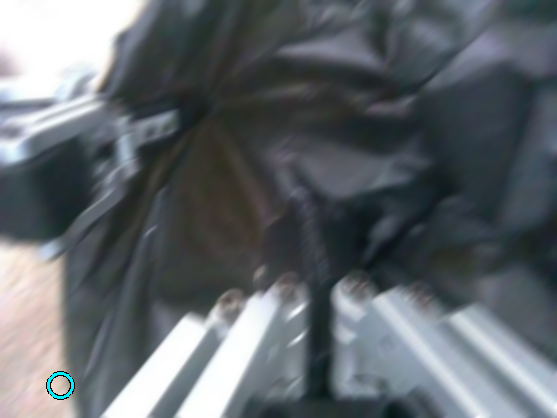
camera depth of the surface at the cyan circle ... 44.6 centimetres.
